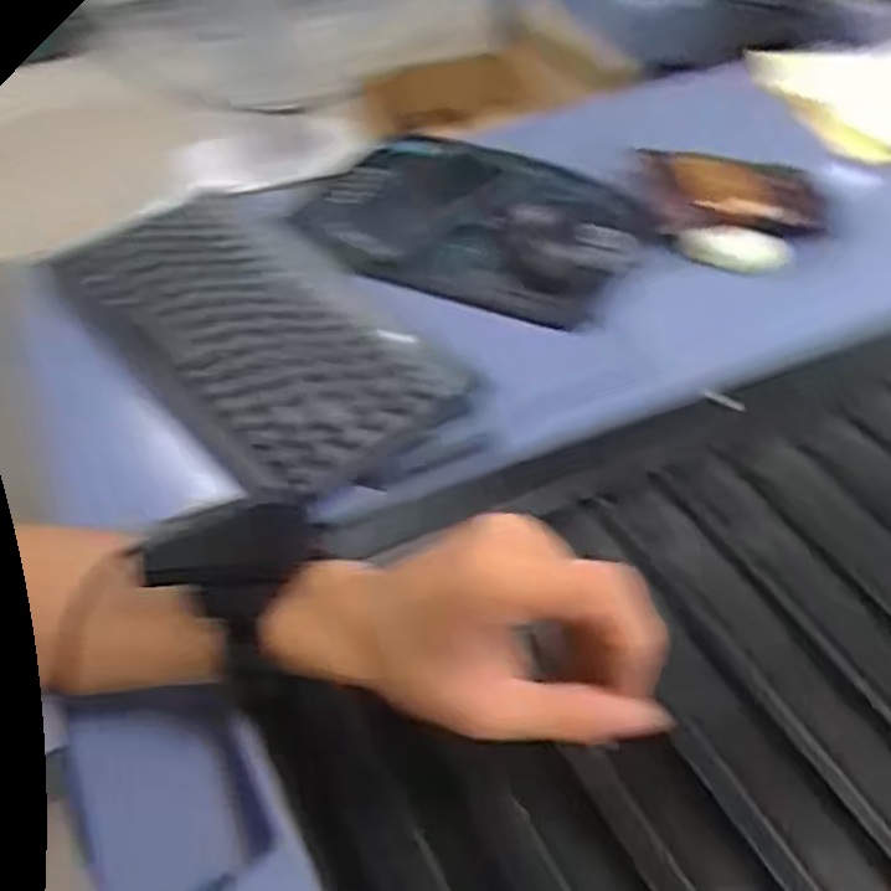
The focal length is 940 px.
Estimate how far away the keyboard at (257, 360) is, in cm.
59.3
